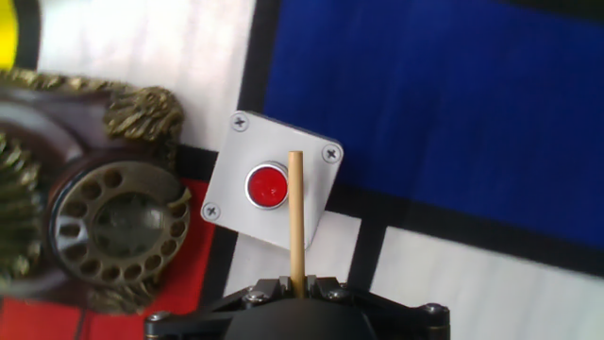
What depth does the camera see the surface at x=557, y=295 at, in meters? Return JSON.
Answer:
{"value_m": 0.347}
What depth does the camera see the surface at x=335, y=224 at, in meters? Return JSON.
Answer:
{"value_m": 0.352}
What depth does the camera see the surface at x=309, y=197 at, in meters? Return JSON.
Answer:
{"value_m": 0.266}
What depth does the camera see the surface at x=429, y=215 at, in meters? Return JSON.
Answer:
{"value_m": 0.346}
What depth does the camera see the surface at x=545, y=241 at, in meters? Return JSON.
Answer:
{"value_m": 0.342}
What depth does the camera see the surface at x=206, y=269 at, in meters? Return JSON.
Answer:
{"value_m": 0.363}
